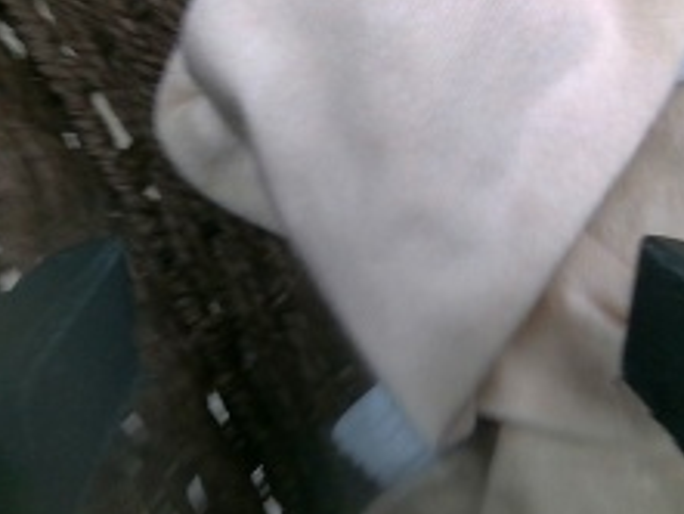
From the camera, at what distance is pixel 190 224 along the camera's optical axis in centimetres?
15.5

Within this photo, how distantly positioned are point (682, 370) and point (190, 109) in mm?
103

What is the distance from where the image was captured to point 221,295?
15.6 centimetres

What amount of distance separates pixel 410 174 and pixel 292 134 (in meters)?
0.021

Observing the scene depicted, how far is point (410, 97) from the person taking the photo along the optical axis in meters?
0.107

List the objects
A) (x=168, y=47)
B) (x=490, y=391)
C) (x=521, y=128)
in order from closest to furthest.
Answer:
(x=521, y=128) → (x=490, y=391) → (x=168, y=47)

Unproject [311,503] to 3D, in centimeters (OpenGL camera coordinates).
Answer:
(-0.7, -5.6, -15.6)

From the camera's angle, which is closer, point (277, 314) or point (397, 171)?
point (397, 171)

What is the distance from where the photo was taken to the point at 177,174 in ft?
0.506

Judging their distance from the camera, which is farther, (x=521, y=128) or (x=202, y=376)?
(x=202, y=376)

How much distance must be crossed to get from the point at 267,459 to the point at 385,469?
3.2 cm

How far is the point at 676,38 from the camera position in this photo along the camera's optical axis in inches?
4.36

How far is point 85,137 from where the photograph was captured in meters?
0.154

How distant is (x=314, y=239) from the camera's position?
0.117 metres

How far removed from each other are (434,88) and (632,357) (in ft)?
0.161

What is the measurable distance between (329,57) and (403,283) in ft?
0.129

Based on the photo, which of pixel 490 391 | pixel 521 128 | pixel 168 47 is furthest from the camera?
pixel 168 47

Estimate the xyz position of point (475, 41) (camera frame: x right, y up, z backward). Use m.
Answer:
(0.021, 0.034, -0.105)

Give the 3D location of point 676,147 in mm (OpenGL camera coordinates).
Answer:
(57, 19, -117)

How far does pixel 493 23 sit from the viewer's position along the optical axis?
0.342 ft

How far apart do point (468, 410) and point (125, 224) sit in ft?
0.284

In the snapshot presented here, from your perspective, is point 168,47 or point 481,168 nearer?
point 481,168

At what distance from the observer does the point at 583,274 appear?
11.7 centimetres
